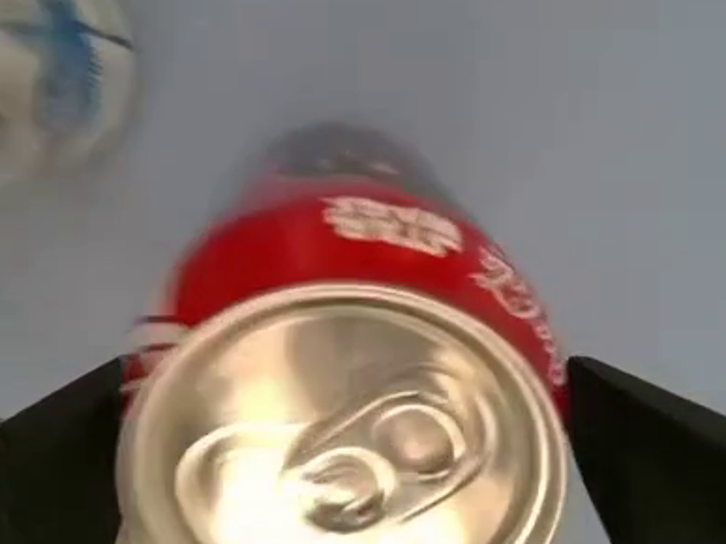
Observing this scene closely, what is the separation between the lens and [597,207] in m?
0.180

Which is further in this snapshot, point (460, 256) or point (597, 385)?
point (597, 385)

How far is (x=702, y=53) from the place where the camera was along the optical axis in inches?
6.64

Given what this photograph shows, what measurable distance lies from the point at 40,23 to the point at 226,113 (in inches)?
2.36

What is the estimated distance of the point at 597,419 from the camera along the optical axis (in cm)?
9.9

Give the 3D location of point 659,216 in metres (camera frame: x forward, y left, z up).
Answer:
(0.182, -0.083, 0.016)

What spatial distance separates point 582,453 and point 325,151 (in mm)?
106

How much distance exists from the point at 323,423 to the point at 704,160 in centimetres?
15.1

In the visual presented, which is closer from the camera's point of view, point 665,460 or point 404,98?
point 665,460

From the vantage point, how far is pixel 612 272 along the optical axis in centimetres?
18.7

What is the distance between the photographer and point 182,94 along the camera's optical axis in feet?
0.554

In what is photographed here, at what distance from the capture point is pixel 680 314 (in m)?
0.191

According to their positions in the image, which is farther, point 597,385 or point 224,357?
point 597,385

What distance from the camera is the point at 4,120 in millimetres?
103

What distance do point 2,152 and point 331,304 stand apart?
0.258 ft

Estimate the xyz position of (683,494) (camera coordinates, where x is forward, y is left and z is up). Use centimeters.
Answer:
(8.2, -4.1, -2.9)

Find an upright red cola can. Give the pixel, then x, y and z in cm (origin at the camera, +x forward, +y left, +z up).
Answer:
(346,447), at (7.3, 0.2, -2.1)

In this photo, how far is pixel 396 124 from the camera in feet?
0.566
